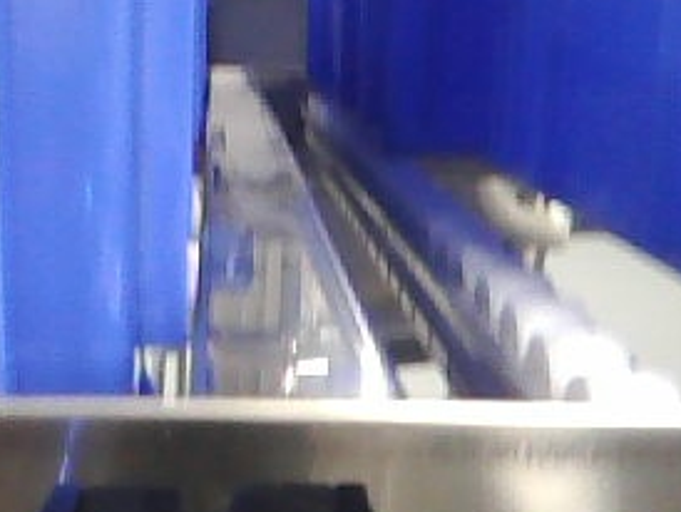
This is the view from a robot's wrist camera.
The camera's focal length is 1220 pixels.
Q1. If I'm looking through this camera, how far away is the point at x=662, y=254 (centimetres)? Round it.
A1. 43 cm.

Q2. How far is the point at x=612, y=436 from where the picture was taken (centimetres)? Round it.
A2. 23 cm.

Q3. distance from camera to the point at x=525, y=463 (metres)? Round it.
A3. 0.23 m.

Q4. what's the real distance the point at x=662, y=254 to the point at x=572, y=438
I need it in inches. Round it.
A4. 8 in.

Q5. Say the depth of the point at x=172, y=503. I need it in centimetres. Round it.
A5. 11 cm.

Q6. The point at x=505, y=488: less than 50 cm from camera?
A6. Yes.

